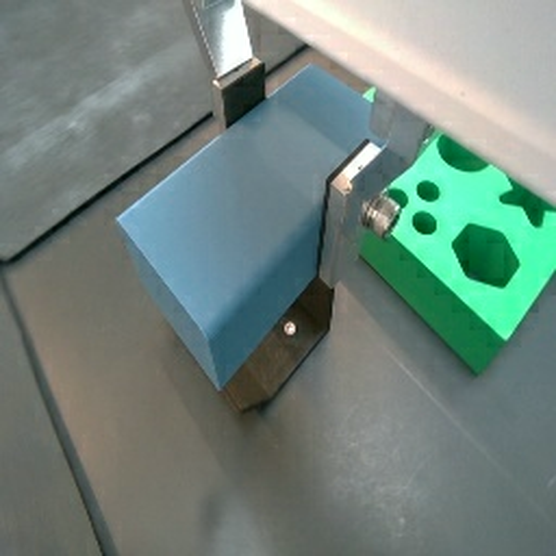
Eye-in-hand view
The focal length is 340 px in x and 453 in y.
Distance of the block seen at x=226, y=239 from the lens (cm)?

11.7

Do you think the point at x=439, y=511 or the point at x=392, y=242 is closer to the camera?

point at x=439, y=511

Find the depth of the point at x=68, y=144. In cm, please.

40.1

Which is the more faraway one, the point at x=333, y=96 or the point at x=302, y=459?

point at x=302, y=459

